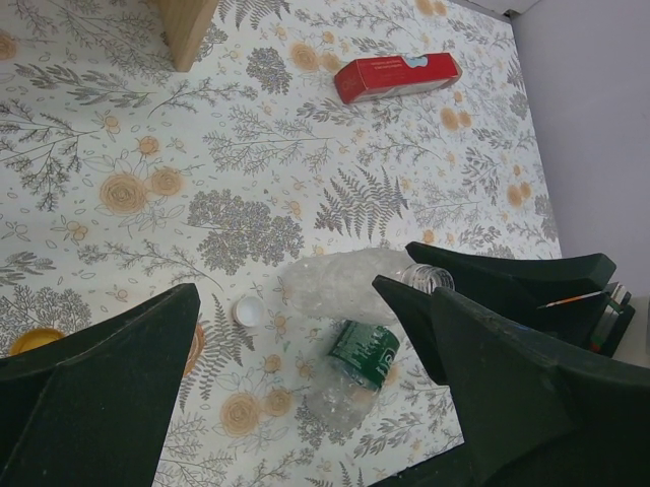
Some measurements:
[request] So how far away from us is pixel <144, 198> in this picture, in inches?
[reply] I'd estimate 15 inches.
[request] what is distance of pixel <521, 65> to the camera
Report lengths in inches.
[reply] I'd say 32 inches.
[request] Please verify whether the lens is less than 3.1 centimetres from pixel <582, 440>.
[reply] No
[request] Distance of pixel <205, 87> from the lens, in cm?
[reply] About 43 centimetres from the camera.
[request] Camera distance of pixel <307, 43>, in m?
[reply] It's about 0.51 metres away.
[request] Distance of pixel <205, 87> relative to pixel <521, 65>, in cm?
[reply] The distance is about 70 centimetres.
